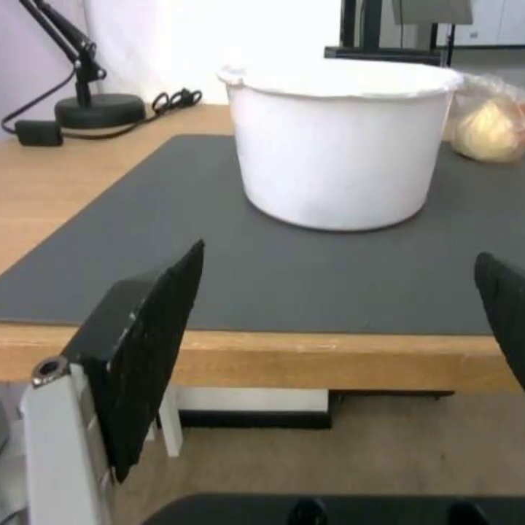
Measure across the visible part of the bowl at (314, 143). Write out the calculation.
Actual size ≈ 17.8 cm
Opposite edges: (235, 139), (438, 151)
Apparent size = √((438 − 235)² + (151 − 139)²) = 203 px
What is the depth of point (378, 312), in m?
0.22
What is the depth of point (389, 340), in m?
0.20
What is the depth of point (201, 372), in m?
0.20
